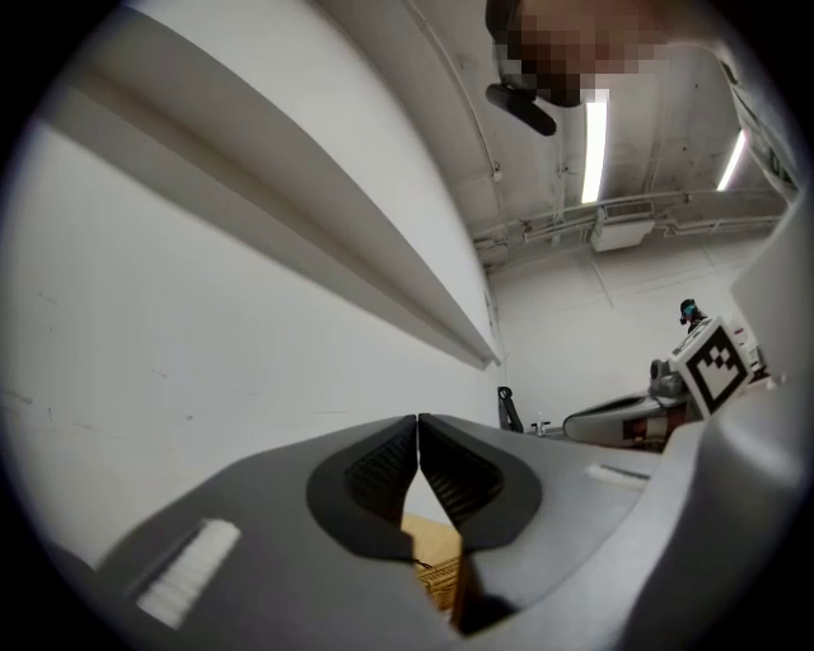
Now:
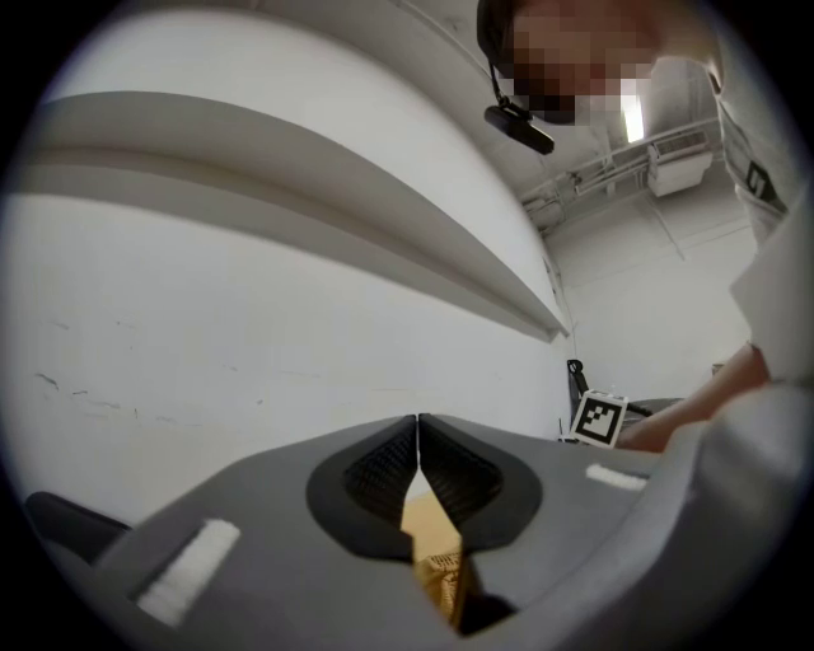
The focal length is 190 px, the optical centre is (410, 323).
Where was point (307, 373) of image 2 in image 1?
[242, 388]
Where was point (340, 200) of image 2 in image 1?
[306, 204]
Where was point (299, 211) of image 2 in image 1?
[261, 206]
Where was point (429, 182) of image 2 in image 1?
[397, 208]
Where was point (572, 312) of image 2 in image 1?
[505, 343]
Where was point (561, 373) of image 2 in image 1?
[492, 398]
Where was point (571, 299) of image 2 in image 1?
[505, 332]
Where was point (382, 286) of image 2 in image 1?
[332, 302]
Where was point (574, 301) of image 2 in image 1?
[507, 334]
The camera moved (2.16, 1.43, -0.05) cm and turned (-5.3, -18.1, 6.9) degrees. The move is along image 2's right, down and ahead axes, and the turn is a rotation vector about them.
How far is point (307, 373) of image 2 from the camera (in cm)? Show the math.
In image 1: (242, 388)
Lens distortion: too large to triangulate
Depth ≈ 32.1 cm
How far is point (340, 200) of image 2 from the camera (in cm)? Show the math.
In image 1: (306, 204)
Lens distortion: too large to triangulate
Depth ≈ 41.4 cm
